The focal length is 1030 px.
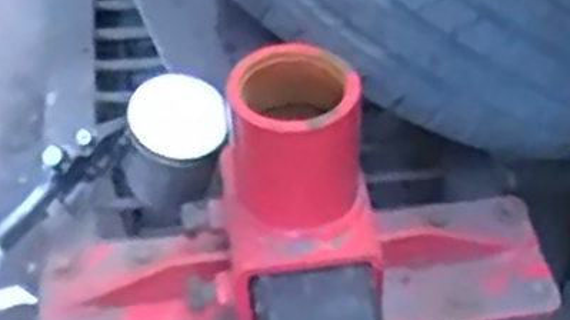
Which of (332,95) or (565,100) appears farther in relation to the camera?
(565,100)

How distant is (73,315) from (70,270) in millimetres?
41

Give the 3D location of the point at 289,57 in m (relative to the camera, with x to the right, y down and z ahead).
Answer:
(0.003, -0.065, 0.654)

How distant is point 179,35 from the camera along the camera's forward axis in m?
1.08

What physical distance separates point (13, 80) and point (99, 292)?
40.85 inches

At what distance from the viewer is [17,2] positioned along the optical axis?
183.2cm

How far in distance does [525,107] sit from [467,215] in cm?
11.1

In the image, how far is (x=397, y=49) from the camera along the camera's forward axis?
2.571ft

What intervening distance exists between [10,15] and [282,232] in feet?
4.17

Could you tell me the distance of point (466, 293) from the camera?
753mm

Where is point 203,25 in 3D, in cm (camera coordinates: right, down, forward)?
(-8.2, -13.8, 106.5)

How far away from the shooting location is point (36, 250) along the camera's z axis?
0.95 metres

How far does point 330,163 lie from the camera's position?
2.208 ft

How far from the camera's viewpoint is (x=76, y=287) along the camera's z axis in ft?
2.52

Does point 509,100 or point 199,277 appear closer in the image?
point 199,277

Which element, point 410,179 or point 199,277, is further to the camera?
point 410,179

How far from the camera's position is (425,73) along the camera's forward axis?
0.81 meters

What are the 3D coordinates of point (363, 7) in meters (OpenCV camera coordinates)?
(0.058, -0.112, 0.756)

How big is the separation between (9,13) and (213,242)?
1.18m

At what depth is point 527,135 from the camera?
2.862 ft

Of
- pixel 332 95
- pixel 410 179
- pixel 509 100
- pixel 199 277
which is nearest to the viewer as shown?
pixel 332 95

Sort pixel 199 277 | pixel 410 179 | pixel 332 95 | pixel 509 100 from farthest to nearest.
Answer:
pixel 410 179 > pixel 509 100 > pixel 199 277 > pixel 332 95

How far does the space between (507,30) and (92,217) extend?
1.379 feet
